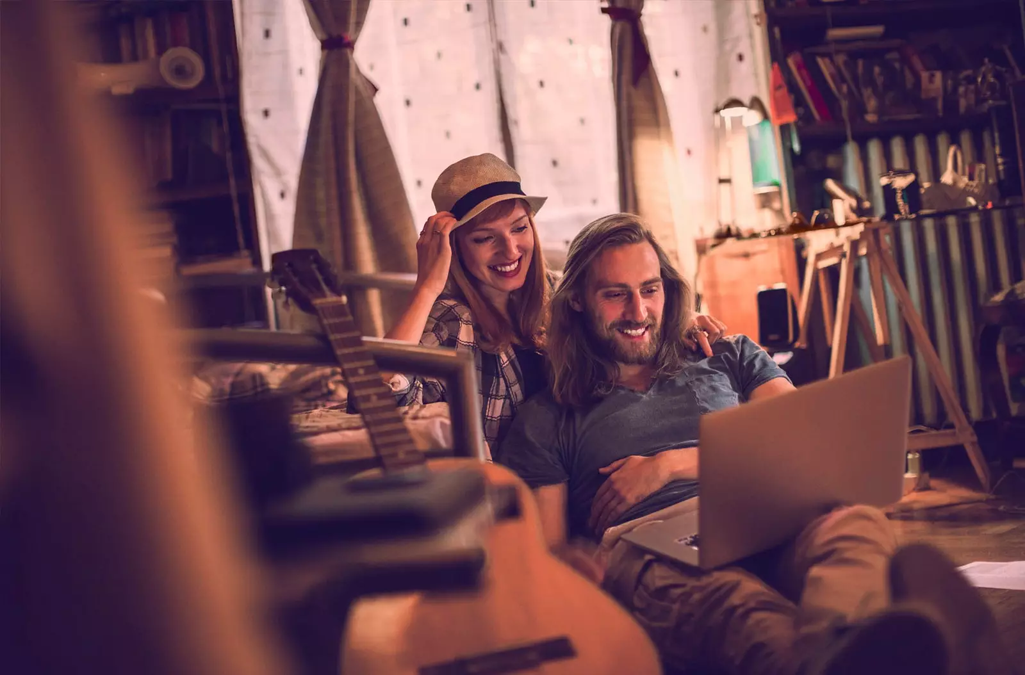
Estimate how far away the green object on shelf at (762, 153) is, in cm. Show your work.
Opposite edges: (762, 120), (769, 186)
Actual span ≈ 25.0 cm
Apparent span = √((769 − 762)² + (186 − 120)²) = 66 px
Focal length ≈ 860 px
Distance from the camera = focal length × actual span ÷ apparent span = 860 × 25.0 ÷ 66 = 325.8 cm
